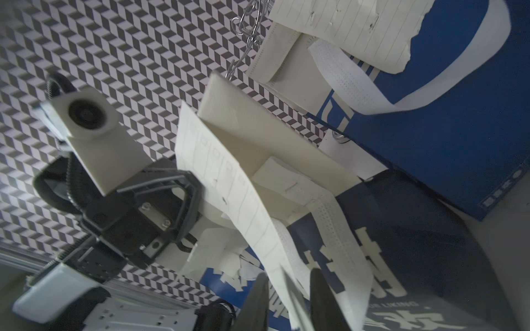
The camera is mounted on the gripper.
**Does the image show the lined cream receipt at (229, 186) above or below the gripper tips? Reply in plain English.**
In the image, the lined cream receipt at (229, 186) is above the gripper tips.

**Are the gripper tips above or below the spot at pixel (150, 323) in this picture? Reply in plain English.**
The gripper tips appear above the spot at pixel (150, 323) in the picture.

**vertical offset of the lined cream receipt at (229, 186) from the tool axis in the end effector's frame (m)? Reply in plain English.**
Jog 0.029 m up.

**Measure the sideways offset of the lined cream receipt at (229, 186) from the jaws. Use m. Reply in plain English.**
Roughly 0.033 m to the left for the lined cream receipt at (229, 186).

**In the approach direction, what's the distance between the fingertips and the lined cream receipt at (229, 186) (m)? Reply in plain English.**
About 0.035 m.

